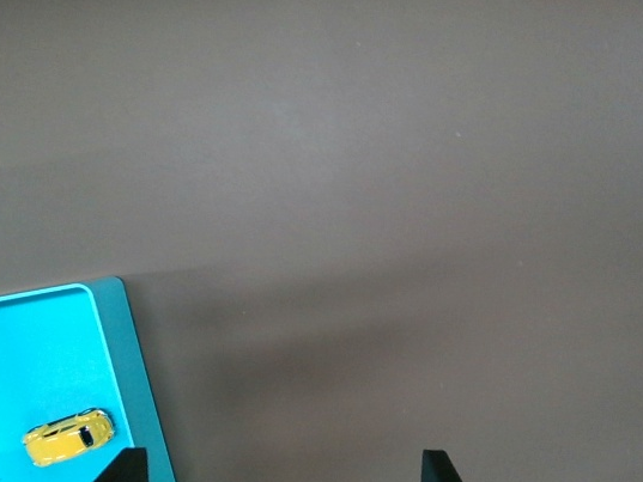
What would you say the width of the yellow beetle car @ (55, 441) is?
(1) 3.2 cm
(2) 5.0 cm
(2) 5.0 cm

